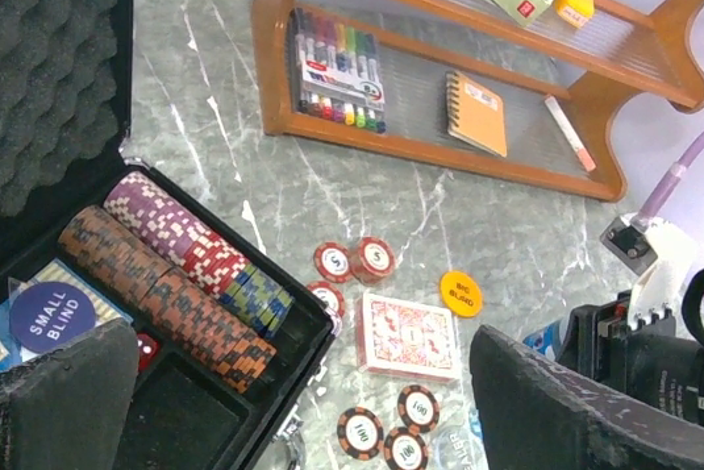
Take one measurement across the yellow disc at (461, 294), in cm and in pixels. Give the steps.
Real span ≈ 4.9 cm
Edge pixels: (443, 276), (478, 311)
Span in pixels = √((478 − 443)² + (311 − 276)²) = 49 px
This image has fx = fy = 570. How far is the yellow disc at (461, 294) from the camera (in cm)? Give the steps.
Depth = focal length × real span / span in pixels = 570 × 4.9 / 49 = 57.0 cm
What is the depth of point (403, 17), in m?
0.727
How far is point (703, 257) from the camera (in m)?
0.788
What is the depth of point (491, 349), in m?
0.127
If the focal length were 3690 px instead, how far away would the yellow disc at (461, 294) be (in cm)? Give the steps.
Depth = focal length × real span / span in pixels = 3690 × 4.9 / 49 = 369.0 cm
